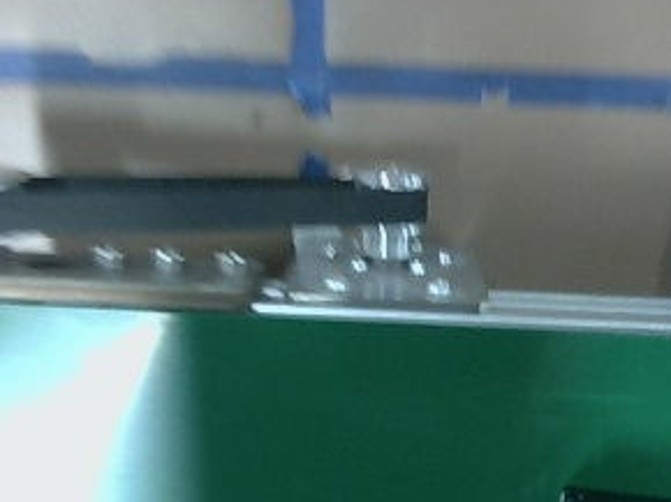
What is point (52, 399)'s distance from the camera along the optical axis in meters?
0.26

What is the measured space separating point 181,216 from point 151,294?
2.1 cm

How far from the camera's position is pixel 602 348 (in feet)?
0.81

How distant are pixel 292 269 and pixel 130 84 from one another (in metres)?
0.08

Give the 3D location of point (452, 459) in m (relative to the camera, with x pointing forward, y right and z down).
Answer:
(0.256, 0.028, 0.050)

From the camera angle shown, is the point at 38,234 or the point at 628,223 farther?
the point at 628,223

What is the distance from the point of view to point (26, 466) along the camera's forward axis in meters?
0.26

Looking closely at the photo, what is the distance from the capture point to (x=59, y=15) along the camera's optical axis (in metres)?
0.31

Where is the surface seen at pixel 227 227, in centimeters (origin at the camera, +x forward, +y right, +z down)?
(26.1, -2.6, -0.6)

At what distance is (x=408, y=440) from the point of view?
0.837 feet

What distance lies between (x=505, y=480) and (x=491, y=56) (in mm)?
121

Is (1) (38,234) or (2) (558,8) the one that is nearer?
(1) (38,234)

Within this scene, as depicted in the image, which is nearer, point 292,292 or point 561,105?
point 292,292

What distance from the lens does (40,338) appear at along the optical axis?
9.96 inches

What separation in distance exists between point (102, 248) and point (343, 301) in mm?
58

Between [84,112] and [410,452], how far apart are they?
0.14m

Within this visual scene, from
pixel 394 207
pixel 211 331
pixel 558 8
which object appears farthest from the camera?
pixel 558 8

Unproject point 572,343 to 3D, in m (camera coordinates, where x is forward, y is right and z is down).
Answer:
(0.248, 0.056, 0.022)

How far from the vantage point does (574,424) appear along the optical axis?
25.3cm

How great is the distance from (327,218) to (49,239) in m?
0.07

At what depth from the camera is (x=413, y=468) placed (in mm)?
257

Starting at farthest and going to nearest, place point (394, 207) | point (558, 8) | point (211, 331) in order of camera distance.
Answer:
point (558, 8)
point (394, 207)
point (211, 331)

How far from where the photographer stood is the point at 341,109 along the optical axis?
31.0 cm
